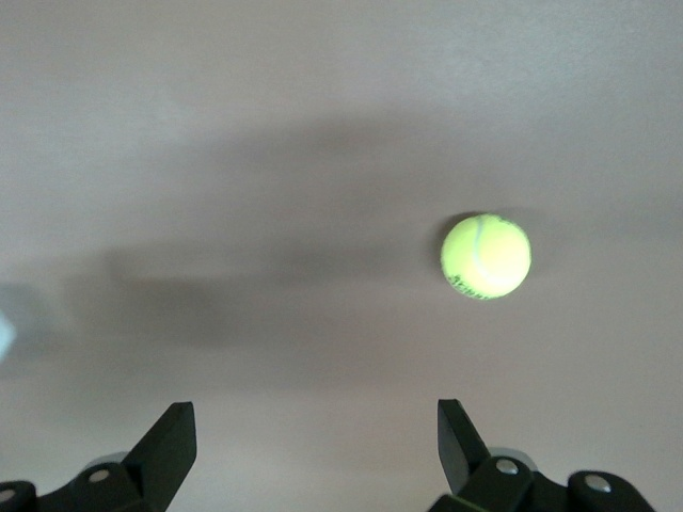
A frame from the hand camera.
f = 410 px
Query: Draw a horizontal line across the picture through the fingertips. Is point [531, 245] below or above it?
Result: Above
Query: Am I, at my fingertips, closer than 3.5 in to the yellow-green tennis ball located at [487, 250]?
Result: No
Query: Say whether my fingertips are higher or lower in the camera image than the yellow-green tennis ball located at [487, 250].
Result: Lower
